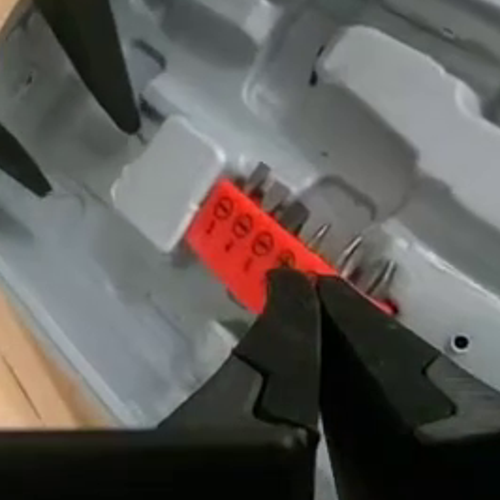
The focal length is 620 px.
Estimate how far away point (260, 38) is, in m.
0.155
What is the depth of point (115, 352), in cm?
15.6
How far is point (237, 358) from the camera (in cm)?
7.4
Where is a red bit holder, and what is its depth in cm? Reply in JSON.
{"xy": [239, 241], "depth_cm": 14.0}
